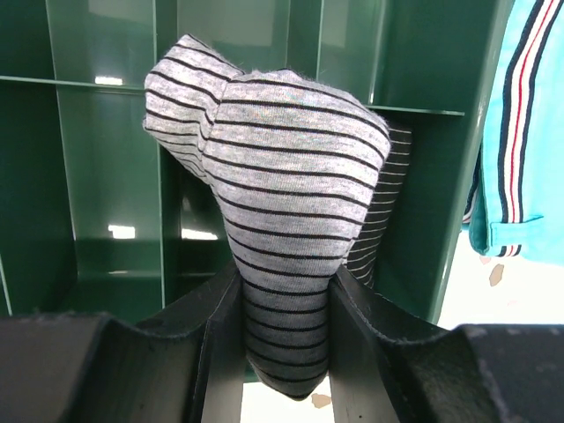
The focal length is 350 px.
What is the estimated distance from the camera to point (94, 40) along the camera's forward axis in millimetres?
170

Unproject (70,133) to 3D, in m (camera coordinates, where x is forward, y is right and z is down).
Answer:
(0.181, -0.116, -0.044)

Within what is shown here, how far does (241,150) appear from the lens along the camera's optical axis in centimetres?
9.6

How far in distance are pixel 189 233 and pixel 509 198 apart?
191 mm

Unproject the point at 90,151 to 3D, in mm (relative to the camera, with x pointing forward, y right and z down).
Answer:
(185, -107, -36)

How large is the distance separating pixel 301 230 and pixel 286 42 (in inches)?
5.18

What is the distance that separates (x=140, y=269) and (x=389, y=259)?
0.148 m

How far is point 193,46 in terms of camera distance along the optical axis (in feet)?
0.356

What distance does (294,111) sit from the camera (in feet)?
0.308

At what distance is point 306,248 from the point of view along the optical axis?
3.99 inches

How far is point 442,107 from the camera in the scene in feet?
0.499

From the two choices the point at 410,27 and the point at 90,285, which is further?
the point at 90,285

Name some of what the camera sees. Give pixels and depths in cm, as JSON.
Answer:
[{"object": "grey-and-white striped underwear", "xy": [282, 203], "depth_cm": 9.8}, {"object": "dark green divided tray", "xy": [106, 159], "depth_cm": 18.8}]

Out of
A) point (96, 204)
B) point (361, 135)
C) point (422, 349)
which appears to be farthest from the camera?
point (96, 204)

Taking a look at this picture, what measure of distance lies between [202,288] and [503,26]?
141mm

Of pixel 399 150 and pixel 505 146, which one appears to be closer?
pixel 399 150

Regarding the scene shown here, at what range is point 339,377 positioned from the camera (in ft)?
0.325

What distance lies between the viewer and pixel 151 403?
5.2 cm
